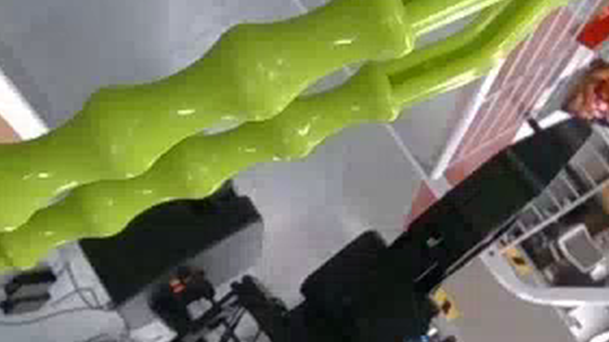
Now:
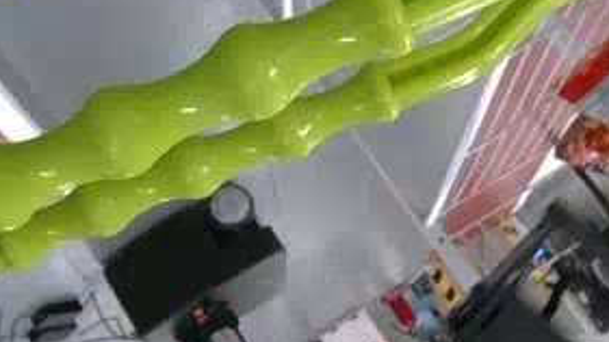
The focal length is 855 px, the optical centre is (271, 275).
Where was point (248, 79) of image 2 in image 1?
moved
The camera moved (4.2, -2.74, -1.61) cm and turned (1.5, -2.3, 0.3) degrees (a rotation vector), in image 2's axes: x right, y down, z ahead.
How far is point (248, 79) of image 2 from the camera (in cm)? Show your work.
Match in image 1: it moved, so can't triangulate
Depth: about 13.5 cm
